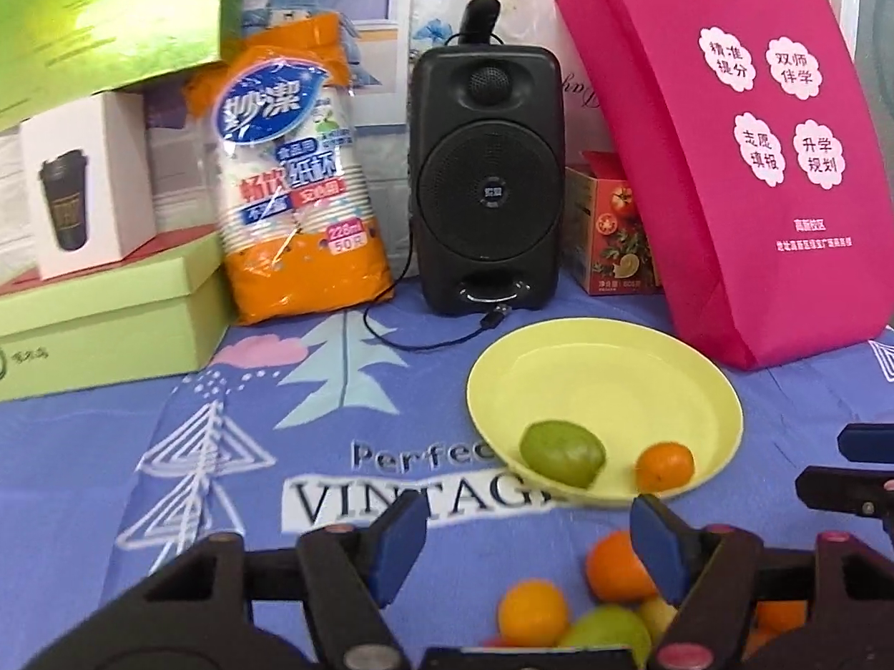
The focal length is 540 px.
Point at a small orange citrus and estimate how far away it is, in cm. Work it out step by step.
Pixel: (663, 466)
Edge pixels: (635, 476), (693, 458)
Apparent span = sqrt((693 - 635)^2 + (476 - 458)^2) = 61 px
Physical span: about 3.5 cm
Distance from the camera = focal length * physical span / apparent span = 540 * 3.5 / 61 = 31.0 cm
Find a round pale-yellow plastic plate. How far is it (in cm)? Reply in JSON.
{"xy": [649, 360], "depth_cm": 40.8}
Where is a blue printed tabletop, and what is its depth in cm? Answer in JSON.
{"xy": [78, 445], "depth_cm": 28.0}
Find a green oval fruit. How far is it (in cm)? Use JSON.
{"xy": [562, 452], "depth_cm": 28.7}
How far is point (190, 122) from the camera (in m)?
0.398
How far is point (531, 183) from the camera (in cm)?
41.6
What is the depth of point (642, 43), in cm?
36.8
